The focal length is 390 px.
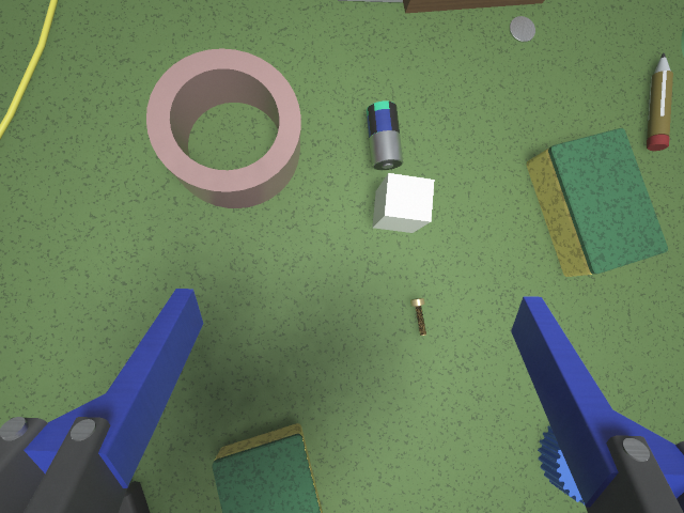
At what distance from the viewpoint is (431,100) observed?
353mm

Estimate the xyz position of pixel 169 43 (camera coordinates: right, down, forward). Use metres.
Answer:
(-0.145, -0.180, 0.331)

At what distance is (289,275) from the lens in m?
0.319

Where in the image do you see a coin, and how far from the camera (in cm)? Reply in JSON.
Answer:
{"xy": [522, 29], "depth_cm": 37.1}

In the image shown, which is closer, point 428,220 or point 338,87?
point 428,220

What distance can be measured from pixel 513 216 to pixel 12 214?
16.02 inches

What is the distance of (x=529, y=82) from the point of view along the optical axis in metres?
0.367

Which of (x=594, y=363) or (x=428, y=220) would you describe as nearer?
(x=428, y=220)

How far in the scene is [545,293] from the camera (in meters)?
0.343

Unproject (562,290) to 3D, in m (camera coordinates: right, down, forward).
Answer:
(0.195, 0.030, 0.346)

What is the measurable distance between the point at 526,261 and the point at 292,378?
22.4 cm

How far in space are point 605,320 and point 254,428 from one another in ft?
1.026

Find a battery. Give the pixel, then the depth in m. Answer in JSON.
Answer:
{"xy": [384, 136], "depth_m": 0.316}

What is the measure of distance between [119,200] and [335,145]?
17.9cm

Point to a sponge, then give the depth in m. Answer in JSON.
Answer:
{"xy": [267, 475], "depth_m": 0.270}

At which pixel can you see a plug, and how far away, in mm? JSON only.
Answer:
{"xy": [134, 499], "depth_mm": 271}

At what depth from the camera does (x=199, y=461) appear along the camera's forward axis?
0.295 m

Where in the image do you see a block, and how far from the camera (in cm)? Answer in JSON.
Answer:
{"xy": [403, 203], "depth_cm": 28.9}

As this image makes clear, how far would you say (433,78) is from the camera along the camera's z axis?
356 millimetres

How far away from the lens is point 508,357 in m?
0.332

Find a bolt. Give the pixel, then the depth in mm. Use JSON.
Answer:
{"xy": [419, 314], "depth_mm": 321}

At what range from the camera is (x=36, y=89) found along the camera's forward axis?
314 mm
